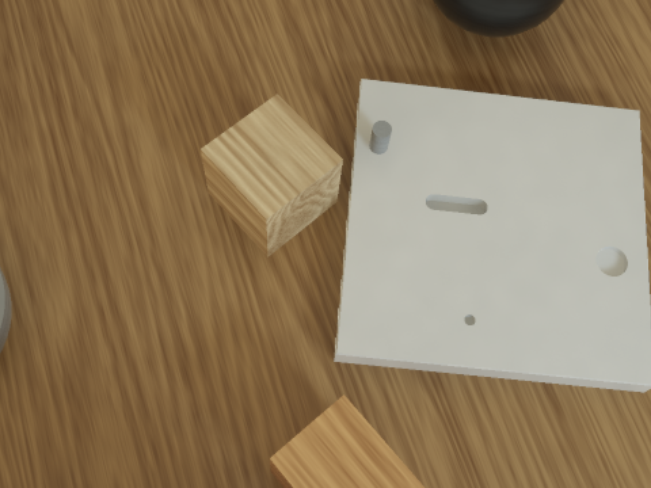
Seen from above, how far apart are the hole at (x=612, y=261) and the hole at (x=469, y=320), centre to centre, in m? Approximately 0.06 meters
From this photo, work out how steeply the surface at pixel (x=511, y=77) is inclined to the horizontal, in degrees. Approximately 0°
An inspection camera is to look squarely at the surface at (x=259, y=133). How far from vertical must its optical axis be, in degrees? Approximately 0°
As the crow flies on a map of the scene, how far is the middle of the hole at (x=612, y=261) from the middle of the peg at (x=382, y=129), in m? Approximately 0.10 meters
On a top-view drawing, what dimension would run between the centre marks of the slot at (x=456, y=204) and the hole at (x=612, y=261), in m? Approximately 0.07 meters
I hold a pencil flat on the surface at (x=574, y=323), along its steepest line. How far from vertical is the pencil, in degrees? Approximately 90°
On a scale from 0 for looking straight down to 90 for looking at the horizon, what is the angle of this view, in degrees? Approximately 22°
